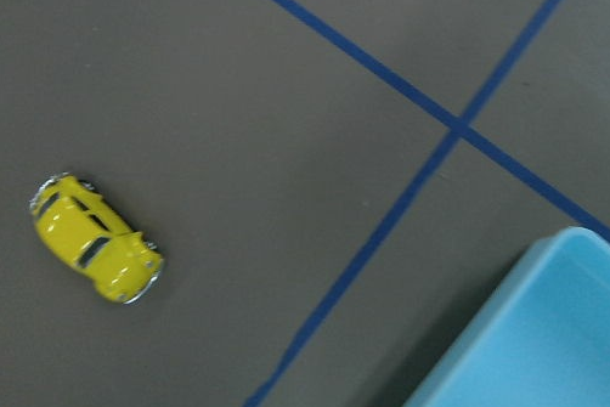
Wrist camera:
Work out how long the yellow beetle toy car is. 12.0 centimetres.
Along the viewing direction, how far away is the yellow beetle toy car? 42.0 centimetres.
